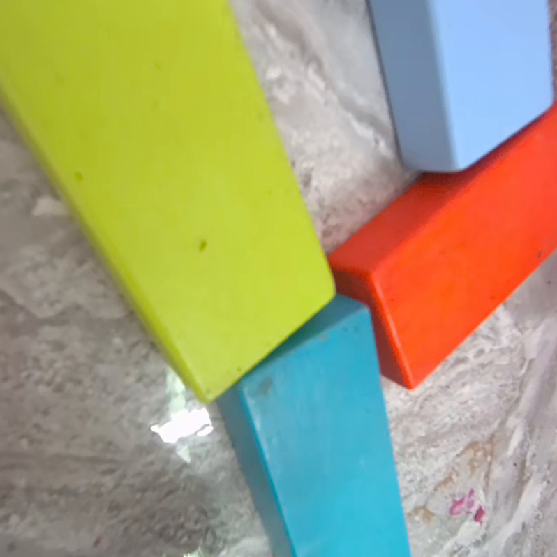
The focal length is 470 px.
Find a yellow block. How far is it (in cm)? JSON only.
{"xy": [88, 10], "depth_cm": 5.3}
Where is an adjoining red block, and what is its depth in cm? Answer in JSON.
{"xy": [437, 260], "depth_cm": 9.1}
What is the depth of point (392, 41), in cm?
8.4
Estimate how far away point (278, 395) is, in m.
0.081
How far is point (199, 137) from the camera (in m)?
0.063
